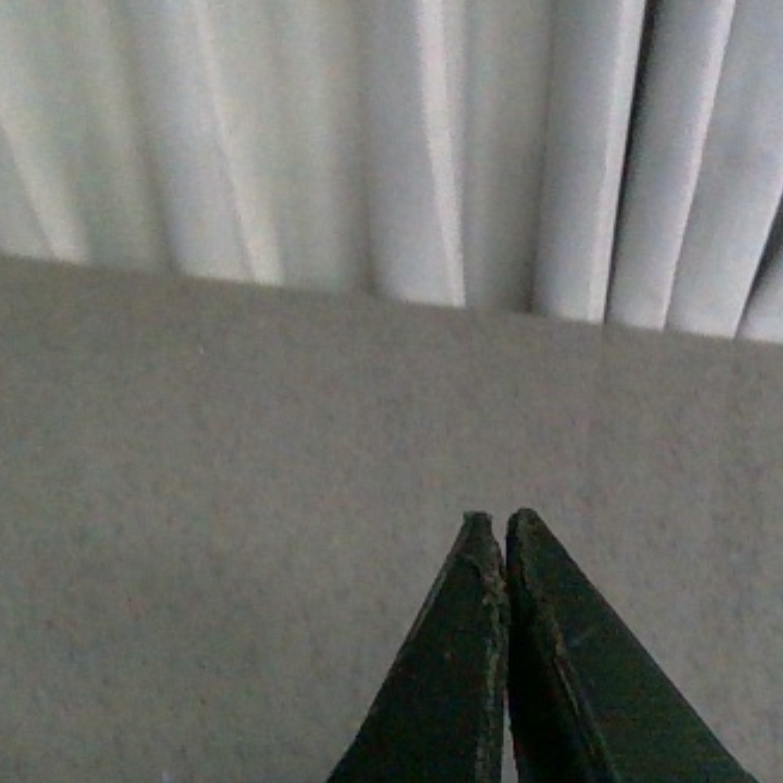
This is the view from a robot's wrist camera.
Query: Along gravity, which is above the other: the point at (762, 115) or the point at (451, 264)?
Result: the point at (762, 115)
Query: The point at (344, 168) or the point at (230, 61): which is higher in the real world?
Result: the point at (230, 61)
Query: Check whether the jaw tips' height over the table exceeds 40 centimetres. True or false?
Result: false
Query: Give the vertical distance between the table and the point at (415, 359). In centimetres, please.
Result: about 0.0 centimetres
